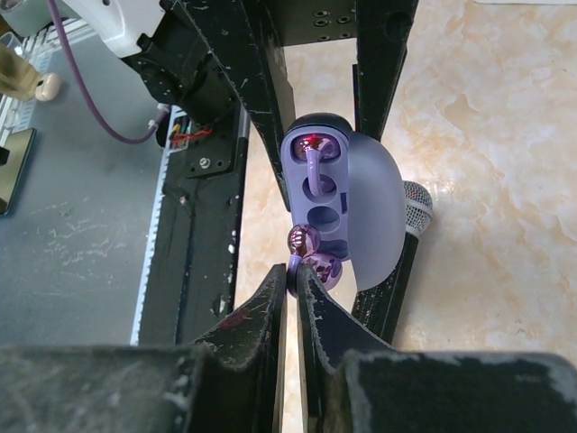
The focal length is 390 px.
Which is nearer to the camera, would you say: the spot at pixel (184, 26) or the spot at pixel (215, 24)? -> the spot at pixel (215, 24)
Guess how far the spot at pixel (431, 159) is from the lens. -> about 37.7 cm
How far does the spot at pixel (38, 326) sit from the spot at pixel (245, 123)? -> about 38.4 cm
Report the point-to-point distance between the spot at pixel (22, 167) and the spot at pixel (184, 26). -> about 45.8 cm
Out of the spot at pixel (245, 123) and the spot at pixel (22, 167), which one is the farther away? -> the spot at pixel (22, 167)
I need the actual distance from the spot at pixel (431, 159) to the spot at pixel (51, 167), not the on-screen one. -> about 59.0 cm
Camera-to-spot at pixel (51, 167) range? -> about 64.6 cm
